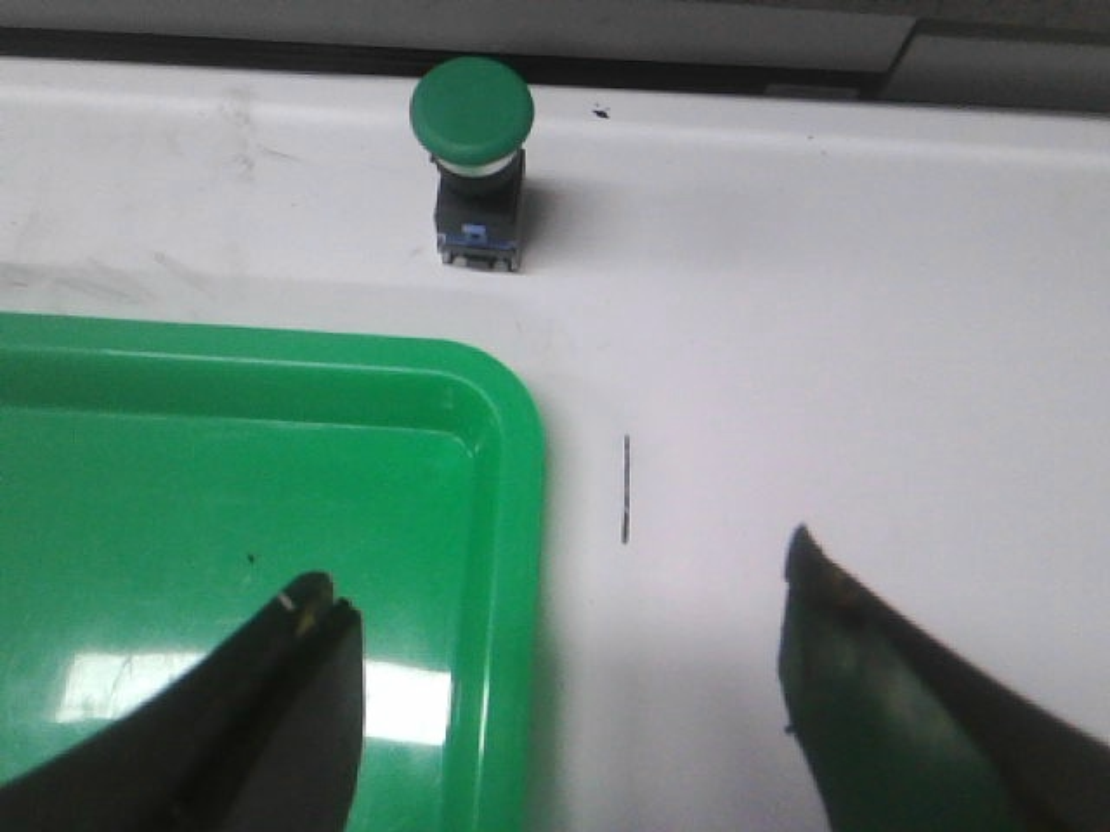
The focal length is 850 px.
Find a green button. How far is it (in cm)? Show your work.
Pixel: (472, 111)
Endpoints: (410, 111), (533, 111)
Apparent size = 533 - 410 = 123 px
Actual size: about 3.8 cm
Distance from the camera = focal length * actual size / apparent size = 850 * 3.8 / 123 = 26.3 cm
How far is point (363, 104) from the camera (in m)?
0.354
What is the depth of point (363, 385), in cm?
28.5
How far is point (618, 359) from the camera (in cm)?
31.9
